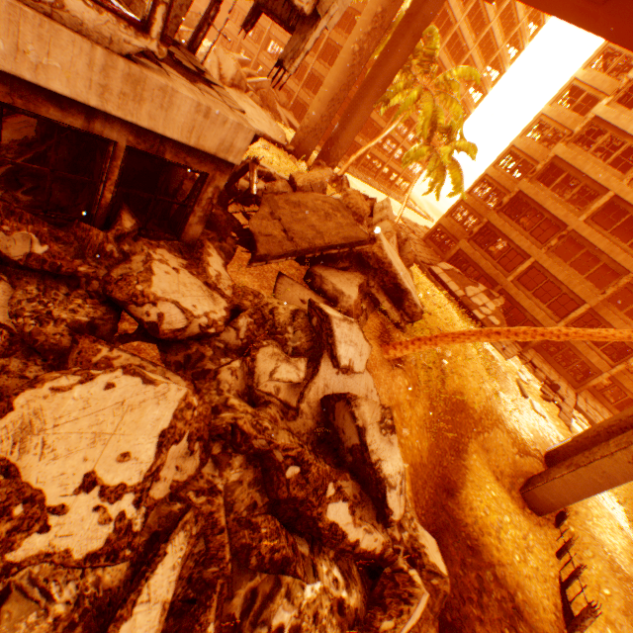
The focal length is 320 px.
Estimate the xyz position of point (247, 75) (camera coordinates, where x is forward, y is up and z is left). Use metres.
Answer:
(26.09, 19.86, 5.67)

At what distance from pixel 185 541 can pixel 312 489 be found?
4.82 ft

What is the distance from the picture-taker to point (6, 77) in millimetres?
3557

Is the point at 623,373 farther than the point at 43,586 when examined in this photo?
Yes

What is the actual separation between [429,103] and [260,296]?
2126 centimetres

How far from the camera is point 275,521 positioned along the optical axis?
11.9 feet

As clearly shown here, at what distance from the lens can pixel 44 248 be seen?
4.02m

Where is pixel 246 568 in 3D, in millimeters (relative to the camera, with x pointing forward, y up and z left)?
(3420, -2720, 753)

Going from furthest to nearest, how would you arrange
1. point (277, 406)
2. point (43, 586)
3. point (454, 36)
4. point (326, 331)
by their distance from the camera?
point (454, 36) → point (326, 331) → point (277, 406) → point (43, 586)

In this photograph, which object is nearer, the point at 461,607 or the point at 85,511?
the point at 85,511

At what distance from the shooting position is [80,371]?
351 cm

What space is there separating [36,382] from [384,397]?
24.5 feet

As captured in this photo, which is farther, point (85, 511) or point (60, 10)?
point (60, 10)

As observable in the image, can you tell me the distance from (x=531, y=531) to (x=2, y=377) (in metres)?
17.5

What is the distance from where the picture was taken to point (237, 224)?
955 cm

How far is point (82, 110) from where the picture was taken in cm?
412

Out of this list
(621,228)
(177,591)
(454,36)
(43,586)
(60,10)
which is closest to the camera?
(43,586)

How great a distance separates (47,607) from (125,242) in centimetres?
451

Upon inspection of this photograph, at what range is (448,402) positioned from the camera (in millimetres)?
13445

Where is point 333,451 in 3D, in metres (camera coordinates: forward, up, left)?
(5.61, -2.39, -0.31)

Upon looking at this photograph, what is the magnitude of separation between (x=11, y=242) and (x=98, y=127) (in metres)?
1.91

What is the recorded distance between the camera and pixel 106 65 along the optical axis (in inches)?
151

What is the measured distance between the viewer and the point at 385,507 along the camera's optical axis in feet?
16.2
